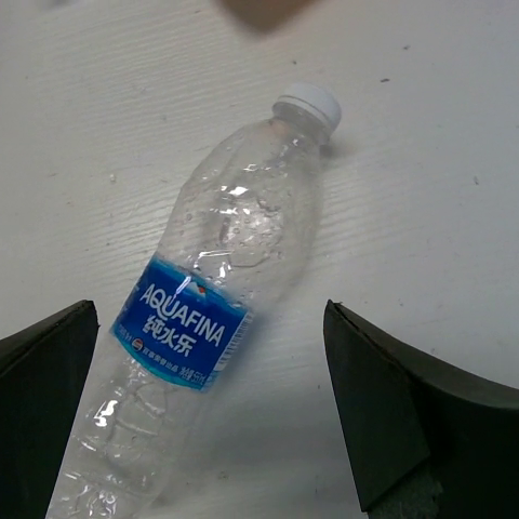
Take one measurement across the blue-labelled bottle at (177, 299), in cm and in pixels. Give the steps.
Physical size ~ 5.3 cm
Endpoints: (139, 280), (243, 333)
Size in the image = sqrt((243 - 139)**2 + (333 - 280)**2) = 117 px
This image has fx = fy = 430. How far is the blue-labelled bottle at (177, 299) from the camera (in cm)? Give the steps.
Depth = focal length * physical size / size in the image = 430 * 5.3 / 117 = 19.5 cm
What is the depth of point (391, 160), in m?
0.229
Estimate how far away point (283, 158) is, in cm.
19.2
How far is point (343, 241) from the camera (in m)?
0.229
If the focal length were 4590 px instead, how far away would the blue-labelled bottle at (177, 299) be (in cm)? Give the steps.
Depth = focal length * physical size / size in the image = 4590 * 5.3 / 117 = 207.9 cm
